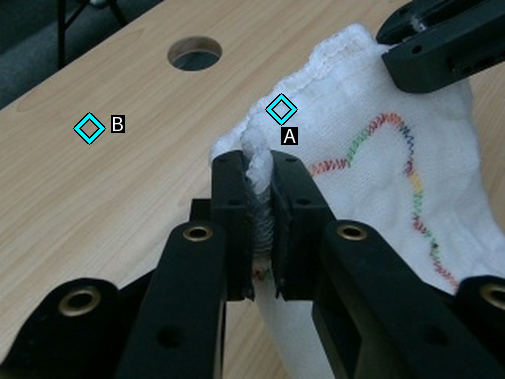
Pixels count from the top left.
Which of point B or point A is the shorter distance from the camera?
point A
